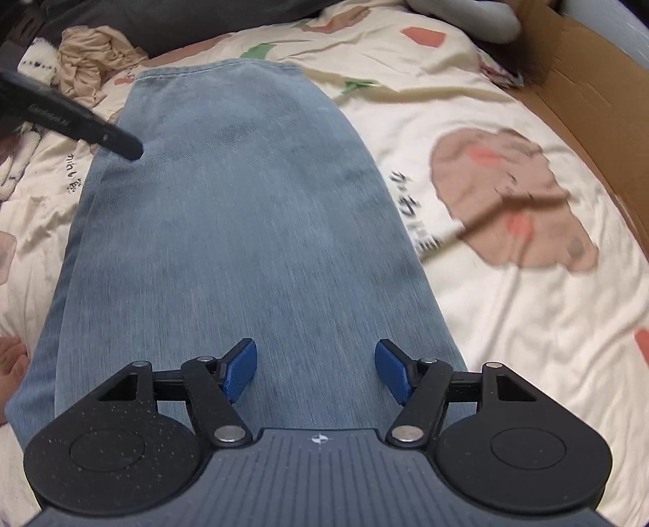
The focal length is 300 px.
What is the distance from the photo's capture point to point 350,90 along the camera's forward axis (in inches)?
12.21

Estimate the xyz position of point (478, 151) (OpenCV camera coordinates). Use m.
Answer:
(0.163, -0.133, 0.274)

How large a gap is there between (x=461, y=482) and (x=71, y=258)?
0.832 feet

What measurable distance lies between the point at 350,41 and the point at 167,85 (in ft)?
0.992

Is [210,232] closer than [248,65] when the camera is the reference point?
Yes

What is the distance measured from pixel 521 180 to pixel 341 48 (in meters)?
0.331

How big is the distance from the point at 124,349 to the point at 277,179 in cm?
15.4

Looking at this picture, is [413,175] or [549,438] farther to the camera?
[413,175]

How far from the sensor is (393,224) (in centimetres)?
17.9

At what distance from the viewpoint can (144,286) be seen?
16.8 centimetres

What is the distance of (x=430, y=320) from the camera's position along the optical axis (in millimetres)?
153

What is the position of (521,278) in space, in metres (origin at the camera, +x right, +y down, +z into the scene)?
(0.156, 0.003, 0.205)

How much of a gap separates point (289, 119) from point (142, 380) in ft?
0.748

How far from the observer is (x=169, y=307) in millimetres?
164

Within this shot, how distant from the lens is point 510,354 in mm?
179

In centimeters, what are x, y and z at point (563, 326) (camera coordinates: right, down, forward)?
(19.1, 4.2, 18.6)

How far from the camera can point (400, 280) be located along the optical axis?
0.165 metres

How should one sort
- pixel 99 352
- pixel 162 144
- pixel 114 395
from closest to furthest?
pixel 114 395
pixel 99 352
pixel 162 144

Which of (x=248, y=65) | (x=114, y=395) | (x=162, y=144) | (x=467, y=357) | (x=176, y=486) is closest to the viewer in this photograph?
(x=176, y=486)

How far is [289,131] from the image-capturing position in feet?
0.736

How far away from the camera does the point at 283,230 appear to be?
187 mm

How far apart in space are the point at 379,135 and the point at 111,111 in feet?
1.306

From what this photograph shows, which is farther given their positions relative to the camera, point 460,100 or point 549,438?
point 460,100
